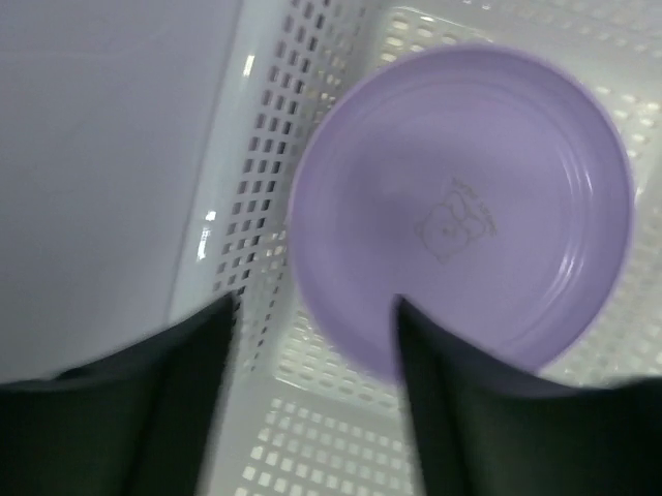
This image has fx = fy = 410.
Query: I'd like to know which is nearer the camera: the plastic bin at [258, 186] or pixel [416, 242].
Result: the plastic bin at [258, 186]
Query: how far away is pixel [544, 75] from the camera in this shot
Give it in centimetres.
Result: 22.3 centimetres
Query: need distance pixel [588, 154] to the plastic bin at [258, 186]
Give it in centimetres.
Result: 19.0 centimetres
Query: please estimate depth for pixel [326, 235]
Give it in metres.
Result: 0.255 metres
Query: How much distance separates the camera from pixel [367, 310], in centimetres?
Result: 27.0 centimetres
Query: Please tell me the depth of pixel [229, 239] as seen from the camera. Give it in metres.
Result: 0.193 metres
